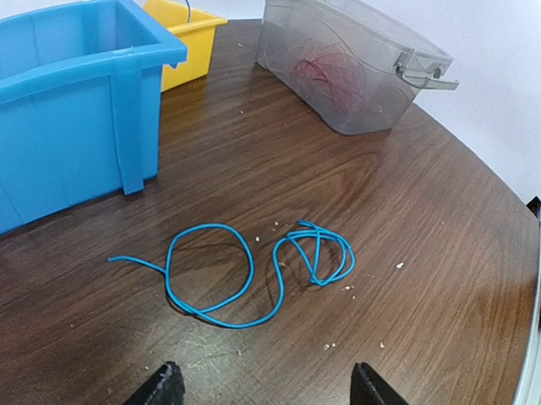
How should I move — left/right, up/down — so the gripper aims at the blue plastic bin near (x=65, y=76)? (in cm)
Left by 10 cm, then up by 11 cm.
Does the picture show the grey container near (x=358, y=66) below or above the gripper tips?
Above.
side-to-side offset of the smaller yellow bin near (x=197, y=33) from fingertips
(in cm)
Left by 8 cm.
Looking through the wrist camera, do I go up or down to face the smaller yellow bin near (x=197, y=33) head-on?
Up.
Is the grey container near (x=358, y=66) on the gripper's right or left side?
Right.
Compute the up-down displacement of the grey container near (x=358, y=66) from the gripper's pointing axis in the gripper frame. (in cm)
Up by 12 cm.
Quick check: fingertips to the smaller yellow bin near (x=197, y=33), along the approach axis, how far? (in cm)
About 27 cm.
